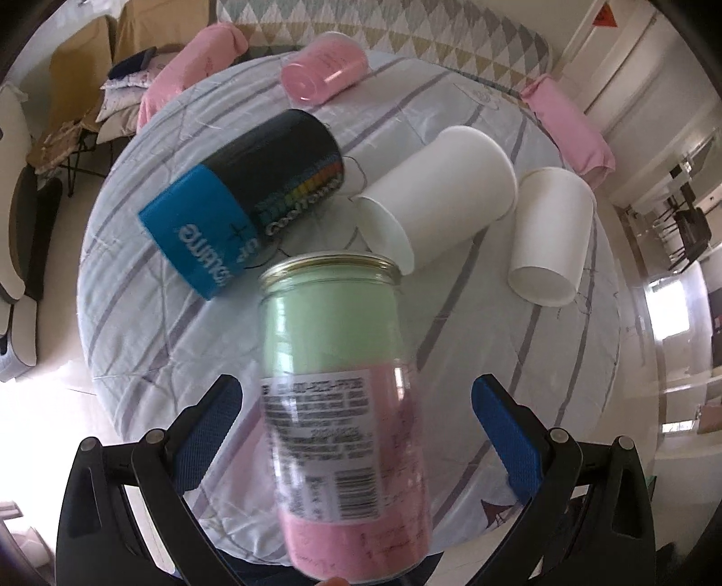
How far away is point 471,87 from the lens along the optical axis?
275 mm

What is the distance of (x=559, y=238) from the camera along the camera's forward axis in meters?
0.138

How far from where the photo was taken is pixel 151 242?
0.154 meters

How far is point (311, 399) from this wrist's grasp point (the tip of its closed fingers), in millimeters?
48

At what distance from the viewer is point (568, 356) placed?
6.65 inches

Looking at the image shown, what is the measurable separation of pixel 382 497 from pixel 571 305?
0.214 m

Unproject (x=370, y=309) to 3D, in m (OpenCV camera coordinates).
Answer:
(0.006, 0.005, 0.099)

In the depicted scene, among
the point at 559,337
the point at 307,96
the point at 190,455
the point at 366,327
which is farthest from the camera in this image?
the point at 307,96

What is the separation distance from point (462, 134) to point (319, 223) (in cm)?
10.8

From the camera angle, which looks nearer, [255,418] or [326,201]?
[255,418]

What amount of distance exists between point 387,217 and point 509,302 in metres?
0.114

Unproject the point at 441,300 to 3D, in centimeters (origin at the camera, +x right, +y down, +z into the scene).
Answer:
(5.4, 0.3, 16.9)

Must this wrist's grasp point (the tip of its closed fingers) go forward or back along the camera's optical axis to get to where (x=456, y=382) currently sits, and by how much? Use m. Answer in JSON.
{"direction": "forward", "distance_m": 0.023}

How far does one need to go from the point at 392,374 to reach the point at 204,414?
0.067 metres

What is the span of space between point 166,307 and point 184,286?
0.058 feet

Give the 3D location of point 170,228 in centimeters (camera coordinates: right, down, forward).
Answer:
(-8.1, -3.0, 10.1)

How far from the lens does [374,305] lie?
100mm

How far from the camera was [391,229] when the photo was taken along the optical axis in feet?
0.440

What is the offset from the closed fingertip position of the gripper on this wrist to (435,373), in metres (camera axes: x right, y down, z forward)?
(0.048, 0.010, 0.023)

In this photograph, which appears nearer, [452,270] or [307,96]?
[452,270]

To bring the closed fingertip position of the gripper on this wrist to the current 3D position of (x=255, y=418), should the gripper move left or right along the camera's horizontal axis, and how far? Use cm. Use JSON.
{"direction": "left", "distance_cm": 5.3}

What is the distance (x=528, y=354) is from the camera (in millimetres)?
165

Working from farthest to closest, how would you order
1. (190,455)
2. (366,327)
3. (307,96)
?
(307,96) → (366,327) → (190,455)

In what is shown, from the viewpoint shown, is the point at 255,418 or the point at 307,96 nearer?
the point at 255,418

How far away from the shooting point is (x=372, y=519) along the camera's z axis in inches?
2.85

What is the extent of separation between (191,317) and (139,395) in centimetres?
6.2

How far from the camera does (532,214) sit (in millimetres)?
156
